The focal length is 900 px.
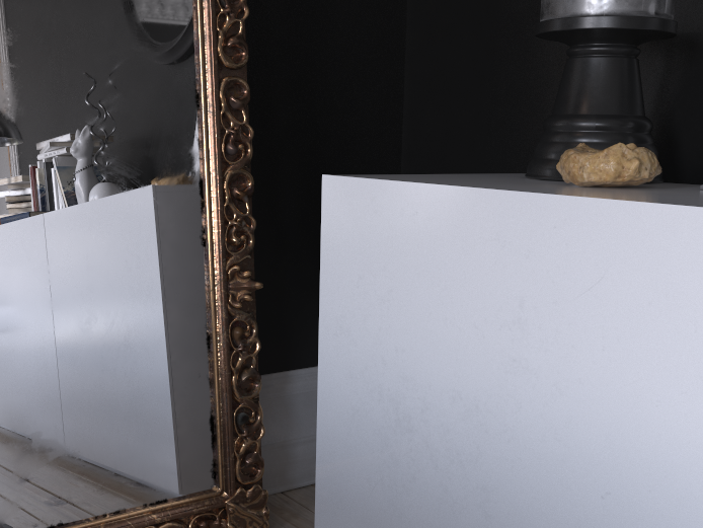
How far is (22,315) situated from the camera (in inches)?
71.4

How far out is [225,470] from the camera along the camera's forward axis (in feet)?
6.87

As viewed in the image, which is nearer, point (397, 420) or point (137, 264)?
point (397, 420)

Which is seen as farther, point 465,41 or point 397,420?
point 465,41

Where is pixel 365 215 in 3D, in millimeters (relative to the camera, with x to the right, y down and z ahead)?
(25, -89, 1666)

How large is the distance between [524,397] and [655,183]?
61 cm

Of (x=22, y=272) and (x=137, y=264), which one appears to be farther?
(x=137, y=264)

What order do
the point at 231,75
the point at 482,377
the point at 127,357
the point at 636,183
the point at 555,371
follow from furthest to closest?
the point at 231,75 → the point at 127,357 → the point at 636,183 → the point at 482,377 → the point at 555,371

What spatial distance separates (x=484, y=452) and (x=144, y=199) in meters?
0.95

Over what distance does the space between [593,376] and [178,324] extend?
3.45 feet

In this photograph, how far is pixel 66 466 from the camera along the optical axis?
1.88 m

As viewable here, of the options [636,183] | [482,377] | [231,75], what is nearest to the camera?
[482,377]

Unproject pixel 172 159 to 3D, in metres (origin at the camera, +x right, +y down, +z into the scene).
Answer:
(-0.40, -0.23, 2.00)

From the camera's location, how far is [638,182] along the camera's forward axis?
60.6 inches

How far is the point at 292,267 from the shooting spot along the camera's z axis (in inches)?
94.4

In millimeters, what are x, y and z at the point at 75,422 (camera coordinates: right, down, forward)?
(-588, 337, 1886)

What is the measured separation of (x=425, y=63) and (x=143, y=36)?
838 millimetres

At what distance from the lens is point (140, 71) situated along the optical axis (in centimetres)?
195

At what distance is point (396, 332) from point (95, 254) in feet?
2.31

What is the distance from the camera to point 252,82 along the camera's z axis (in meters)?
2.26

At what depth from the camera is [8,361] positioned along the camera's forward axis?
180cm

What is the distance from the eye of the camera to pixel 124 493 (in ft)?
6.43

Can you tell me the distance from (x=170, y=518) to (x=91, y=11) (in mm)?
1113
